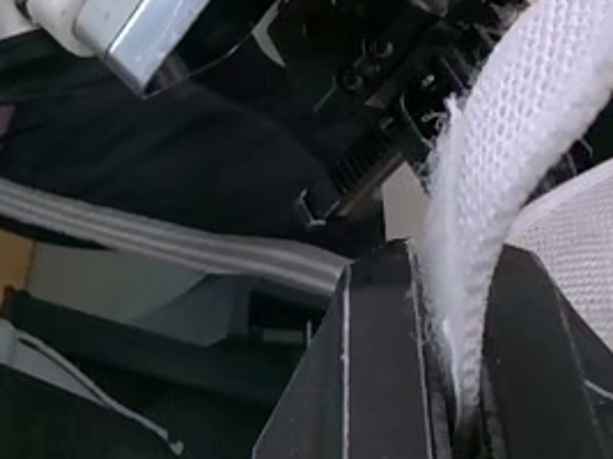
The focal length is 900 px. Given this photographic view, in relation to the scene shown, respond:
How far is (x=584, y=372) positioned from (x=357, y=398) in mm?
18

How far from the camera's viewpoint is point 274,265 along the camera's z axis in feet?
2.961

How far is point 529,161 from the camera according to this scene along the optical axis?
6.5cm

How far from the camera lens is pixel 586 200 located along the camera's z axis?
0.627ft

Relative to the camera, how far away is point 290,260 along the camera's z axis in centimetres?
90.1

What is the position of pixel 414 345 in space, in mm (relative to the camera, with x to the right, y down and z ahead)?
(9, 9, 71)

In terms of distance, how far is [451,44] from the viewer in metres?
0.192

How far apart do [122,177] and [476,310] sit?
0.805 m

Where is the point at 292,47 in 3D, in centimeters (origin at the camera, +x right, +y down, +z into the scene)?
(-0.3, -4.2, 20.4)

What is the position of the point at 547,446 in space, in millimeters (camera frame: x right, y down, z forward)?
(17, 15, 62)

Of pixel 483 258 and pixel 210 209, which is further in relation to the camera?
pixel 210 209

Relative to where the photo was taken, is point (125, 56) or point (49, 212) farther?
point (49, 212)

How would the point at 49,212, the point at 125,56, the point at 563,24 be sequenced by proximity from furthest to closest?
the point at 49,212
the point at 125,56
the point at 563,24

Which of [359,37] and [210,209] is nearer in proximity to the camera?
[359,37]

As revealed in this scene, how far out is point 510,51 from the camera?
0.068 meters

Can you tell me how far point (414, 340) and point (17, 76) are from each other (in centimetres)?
32.4

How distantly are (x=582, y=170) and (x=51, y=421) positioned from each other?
0.661 feet

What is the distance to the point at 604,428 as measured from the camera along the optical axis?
64 mm

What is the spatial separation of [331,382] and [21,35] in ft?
1.020

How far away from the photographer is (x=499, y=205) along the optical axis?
0.219 feet

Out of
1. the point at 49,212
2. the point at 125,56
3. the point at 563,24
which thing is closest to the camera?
the point at 563,24

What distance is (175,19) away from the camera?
0.152 metres

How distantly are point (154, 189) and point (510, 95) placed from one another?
32.07 inches
